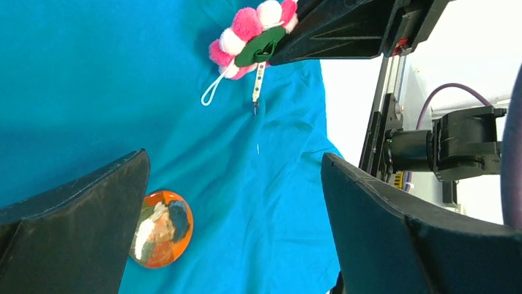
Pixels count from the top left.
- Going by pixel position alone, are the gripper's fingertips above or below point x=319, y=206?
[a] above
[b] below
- a
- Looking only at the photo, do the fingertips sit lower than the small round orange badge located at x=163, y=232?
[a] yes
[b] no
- b
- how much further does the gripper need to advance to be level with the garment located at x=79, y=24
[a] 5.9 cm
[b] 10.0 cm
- a
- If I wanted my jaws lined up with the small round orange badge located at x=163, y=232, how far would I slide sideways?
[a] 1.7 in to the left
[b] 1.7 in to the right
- a
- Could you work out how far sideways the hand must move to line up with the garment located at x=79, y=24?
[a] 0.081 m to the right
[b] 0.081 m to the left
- b
